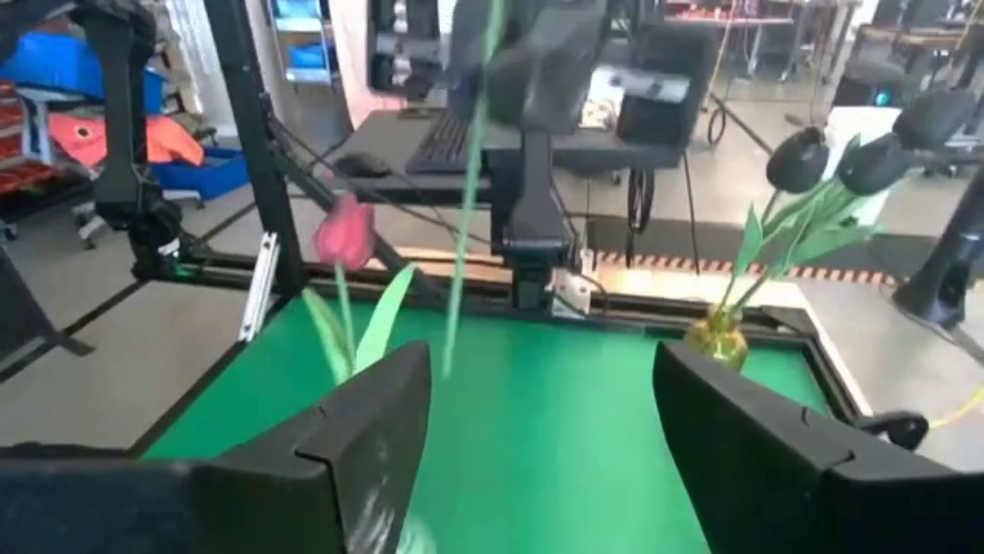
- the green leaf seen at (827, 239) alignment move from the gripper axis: 25.7cm right / 5.5cm down
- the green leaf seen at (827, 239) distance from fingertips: 39.4cm
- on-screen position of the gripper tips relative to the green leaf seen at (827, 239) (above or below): below
